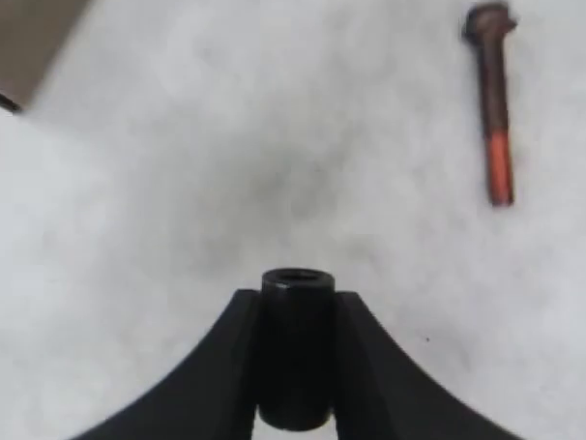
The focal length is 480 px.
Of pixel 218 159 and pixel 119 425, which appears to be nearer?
pixel 119 425

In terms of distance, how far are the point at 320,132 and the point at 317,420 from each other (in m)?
0.107

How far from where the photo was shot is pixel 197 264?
0.181 m

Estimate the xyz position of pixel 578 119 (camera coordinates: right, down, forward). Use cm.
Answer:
(11.2, -4.0, 18.7)

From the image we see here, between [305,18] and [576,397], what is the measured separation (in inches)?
7.03

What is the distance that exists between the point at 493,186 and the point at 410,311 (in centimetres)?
5.8

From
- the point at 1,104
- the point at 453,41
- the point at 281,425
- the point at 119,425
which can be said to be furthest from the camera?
the point at 453,41

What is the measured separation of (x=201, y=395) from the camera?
7.3cm

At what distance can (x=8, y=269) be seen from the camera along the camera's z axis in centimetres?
17.7

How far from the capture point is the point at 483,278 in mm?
187

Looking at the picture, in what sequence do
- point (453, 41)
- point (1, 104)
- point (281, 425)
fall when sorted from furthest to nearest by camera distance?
point (453, 41)
point (1, 104)
point (281, 425)

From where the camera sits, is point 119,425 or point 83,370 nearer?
point 119,425

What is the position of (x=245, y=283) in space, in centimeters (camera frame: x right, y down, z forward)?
(-1.8, 2.4, 18.2)

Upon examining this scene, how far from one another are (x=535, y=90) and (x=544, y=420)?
0.415 ft

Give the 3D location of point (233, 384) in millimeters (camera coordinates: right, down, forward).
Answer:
(-9, 26, 77)

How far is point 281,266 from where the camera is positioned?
0.182 meters

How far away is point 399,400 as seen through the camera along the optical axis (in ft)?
0.239

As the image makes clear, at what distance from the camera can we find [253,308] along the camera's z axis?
10.4 centimetres

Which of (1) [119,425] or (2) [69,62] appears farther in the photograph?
(2) [69,62]

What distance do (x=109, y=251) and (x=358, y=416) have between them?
0.126 metres

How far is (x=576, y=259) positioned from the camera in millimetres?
188

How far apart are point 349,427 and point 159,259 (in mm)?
109

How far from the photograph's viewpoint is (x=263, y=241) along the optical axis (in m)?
0.182
